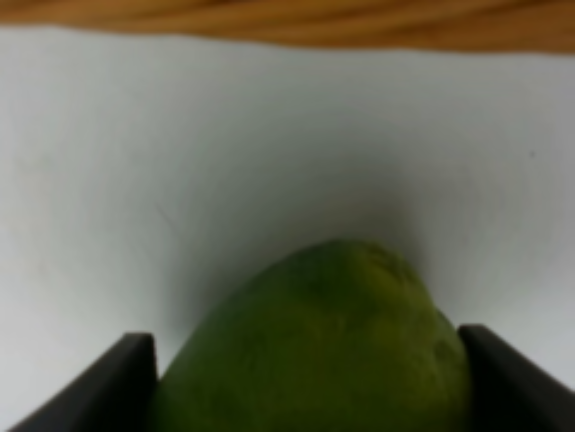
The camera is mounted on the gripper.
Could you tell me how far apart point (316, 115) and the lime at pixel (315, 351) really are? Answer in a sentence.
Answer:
Measured point to point, point (316, 115) and the lime at pixel (315, 351) are 64 mm apart.
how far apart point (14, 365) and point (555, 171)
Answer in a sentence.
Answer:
As the crow flies, point (14, 365) to point (555, 171) is 152 mm.
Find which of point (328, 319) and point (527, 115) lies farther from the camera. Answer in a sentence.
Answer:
Measured from the camera, the farther of point (328, 319) and point (527, 115) is point (527, 115).
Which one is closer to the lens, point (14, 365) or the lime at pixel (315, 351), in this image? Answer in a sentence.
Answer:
Point (14, 365) and the lime at pixel (315, 351) differ in depth, and the closer of them is the lime at pixel (315, 351).
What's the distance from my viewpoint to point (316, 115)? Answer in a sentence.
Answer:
Measured from the camera, point (316, 115) is 133 mm away.
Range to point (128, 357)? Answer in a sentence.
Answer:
The depth of point (128, 357) is 103 mm.
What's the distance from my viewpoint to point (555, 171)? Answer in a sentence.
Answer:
The depth of point (555, 171) is 145 mm.
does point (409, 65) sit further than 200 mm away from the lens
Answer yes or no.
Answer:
no
